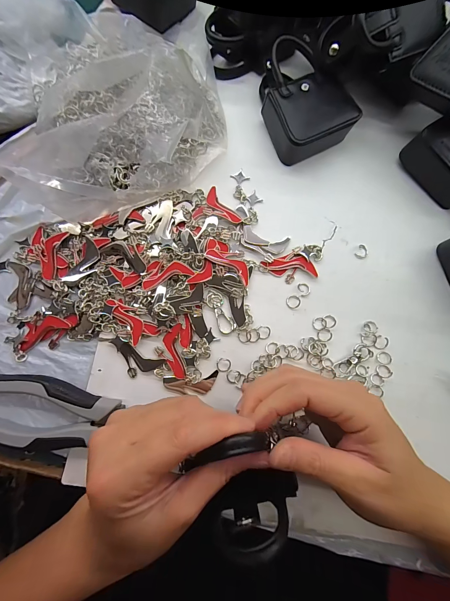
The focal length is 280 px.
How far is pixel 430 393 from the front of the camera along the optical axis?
0.253 m

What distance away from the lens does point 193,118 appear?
276 millimetres

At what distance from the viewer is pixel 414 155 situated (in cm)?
27.4

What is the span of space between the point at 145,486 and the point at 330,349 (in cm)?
18.5

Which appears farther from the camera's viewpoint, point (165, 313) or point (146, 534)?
point (165, 313)

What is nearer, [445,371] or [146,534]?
[146,534]

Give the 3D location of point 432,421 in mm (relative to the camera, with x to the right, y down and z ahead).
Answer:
(182, 106, 249)

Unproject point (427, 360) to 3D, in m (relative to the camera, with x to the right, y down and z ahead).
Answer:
(0.183, 0.054, 0.257)

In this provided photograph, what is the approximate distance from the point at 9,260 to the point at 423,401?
1.286 feet

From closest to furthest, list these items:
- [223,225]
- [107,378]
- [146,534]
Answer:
[146,534]
[107,378]
[223,225]

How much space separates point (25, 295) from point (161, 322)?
125 mm

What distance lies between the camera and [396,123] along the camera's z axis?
299mm

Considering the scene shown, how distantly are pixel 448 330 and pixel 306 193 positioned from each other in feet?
0.607

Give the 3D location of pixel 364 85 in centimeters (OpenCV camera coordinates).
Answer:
(15.2, -23.4, 30.9)

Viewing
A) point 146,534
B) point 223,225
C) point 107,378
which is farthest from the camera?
point 223,225

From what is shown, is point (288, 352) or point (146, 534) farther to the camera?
point (288, 352)

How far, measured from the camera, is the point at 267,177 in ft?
0.931

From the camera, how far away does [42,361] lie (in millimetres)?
247

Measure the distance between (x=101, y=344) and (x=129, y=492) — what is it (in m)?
0.141

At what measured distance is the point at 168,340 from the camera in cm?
24.7

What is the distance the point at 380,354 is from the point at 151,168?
272 mm

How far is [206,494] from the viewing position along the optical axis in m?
0.155

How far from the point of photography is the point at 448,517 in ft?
0.553
